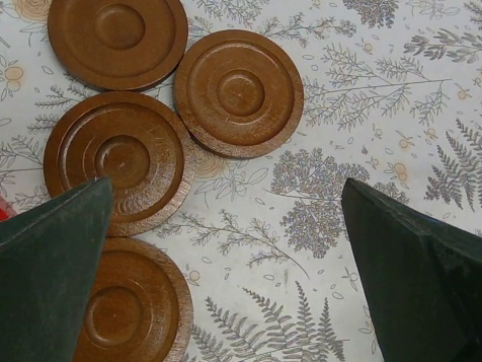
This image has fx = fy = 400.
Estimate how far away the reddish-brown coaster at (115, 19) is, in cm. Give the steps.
Real size ≈ 10.8 cm
Edge pixels: (48, 27), (187, 27)
Size in the image = 187 - 48 = 139 px
Depth = focal length * real size / size in the image = 400 * 10.8 / 139 = 31.1 cm
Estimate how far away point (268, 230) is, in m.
0.32
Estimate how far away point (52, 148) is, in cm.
28.5
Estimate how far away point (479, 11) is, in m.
0.42
